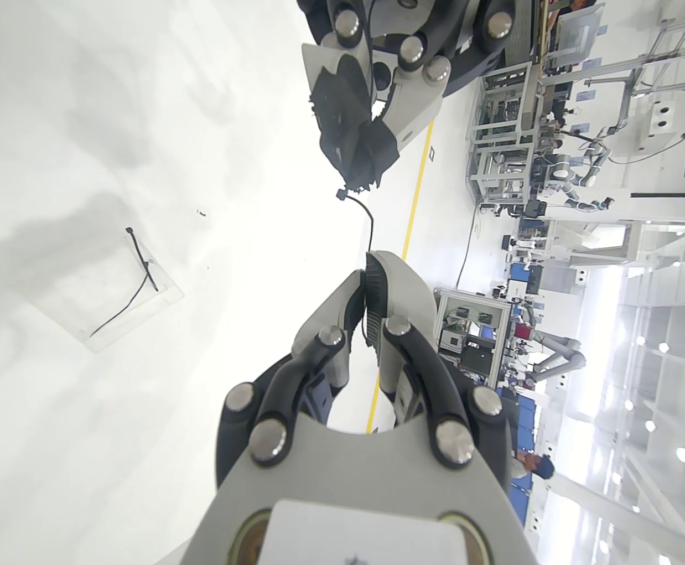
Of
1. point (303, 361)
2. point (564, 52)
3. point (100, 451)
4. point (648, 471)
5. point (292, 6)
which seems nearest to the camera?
point (303, 361)

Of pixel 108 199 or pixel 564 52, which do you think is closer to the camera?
pixel 108 199

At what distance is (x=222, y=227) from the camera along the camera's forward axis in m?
0.38

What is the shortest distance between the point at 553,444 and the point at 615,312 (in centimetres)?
281.6

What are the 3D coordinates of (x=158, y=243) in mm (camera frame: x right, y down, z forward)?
(-228, -51, 329)

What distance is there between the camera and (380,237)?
78.42 inches

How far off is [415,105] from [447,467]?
148mm

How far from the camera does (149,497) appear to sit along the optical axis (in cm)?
38.9

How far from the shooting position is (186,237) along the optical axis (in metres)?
0.35

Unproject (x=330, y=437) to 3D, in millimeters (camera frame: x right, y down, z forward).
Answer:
(-3, 38, 64)

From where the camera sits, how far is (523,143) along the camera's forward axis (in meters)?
3.08

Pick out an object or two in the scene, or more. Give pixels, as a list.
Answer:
- thin black zip tie (371, 224)
- clear flat plate (166, 294)

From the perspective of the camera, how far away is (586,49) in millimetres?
2542

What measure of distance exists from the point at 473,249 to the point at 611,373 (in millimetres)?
3511

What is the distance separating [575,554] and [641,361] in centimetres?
355.6

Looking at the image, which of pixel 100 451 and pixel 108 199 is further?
pixel 100 451

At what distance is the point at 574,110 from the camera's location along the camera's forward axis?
343.6 cm

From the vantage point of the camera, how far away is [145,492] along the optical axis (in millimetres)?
384
